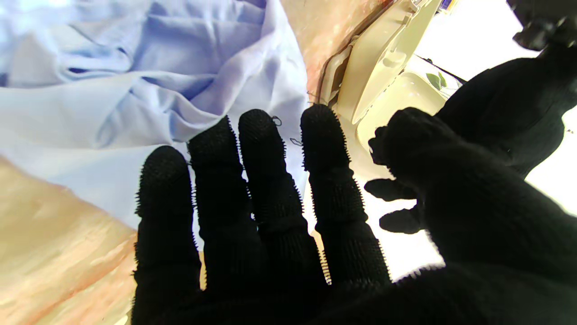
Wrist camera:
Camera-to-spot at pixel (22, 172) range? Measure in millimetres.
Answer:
138
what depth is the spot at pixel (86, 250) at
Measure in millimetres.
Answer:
215
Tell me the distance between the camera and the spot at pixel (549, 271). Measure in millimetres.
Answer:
45
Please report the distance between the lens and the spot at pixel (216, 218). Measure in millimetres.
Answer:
88
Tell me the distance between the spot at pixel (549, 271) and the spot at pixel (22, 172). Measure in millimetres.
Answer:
223
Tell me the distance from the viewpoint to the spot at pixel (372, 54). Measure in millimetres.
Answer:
368
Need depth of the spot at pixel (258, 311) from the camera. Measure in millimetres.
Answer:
69
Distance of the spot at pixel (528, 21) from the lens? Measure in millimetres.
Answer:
146
